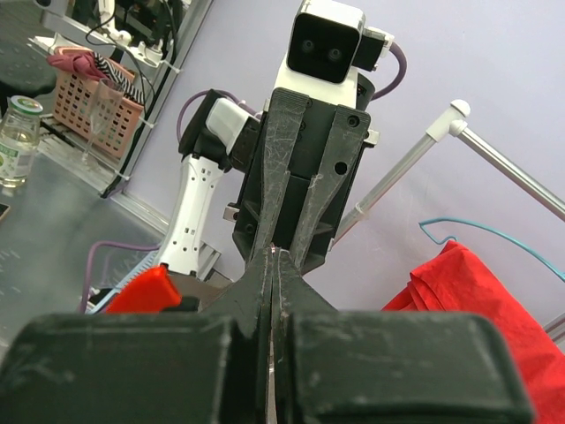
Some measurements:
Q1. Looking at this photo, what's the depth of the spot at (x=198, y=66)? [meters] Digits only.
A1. 0.70

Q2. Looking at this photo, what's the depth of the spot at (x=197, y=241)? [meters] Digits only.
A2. 0.54

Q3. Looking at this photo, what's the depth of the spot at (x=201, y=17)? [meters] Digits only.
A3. 0.65

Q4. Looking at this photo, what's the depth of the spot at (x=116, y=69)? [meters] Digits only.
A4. 0.81

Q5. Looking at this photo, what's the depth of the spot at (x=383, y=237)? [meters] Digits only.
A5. 0.78

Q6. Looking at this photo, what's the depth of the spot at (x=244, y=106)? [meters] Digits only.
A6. 0.54

